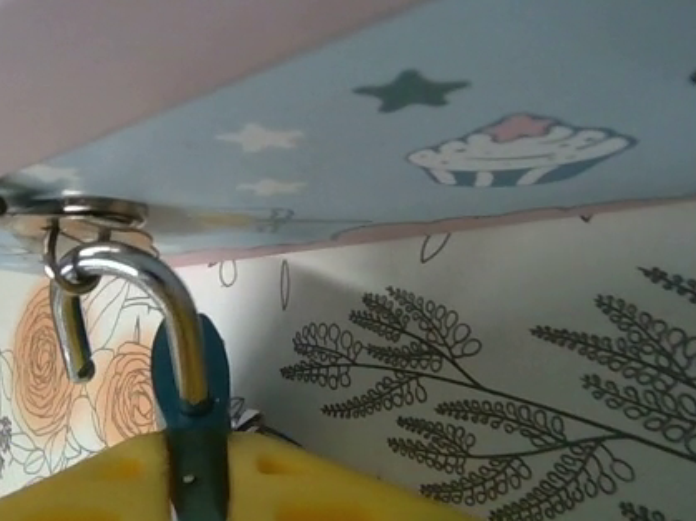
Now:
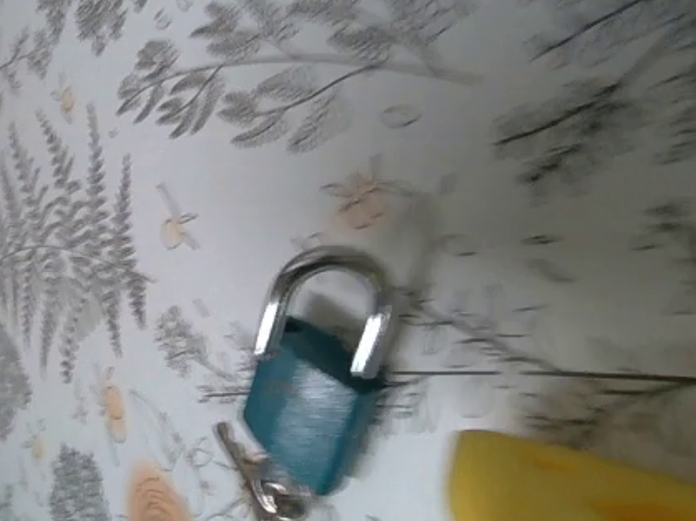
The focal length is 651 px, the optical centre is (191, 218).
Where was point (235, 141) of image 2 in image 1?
out of view
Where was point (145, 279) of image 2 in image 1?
out of view
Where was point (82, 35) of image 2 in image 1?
out of view
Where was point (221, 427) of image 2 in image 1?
out of view
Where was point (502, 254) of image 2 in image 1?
out of view
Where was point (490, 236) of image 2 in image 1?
out of view
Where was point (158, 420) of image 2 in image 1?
out of view
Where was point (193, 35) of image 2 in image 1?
out of view
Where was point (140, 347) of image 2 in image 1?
out of view
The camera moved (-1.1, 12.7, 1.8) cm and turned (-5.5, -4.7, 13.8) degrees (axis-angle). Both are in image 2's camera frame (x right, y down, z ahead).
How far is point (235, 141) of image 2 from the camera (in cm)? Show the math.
Match in image 1: out of view, so can't triangulate
Depth by eye ≈ 14.5 cm
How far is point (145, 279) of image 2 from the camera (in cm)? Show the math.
Match in image 1: out of view, so can't triangulate
Depth by eye ≈ 18.2 cm
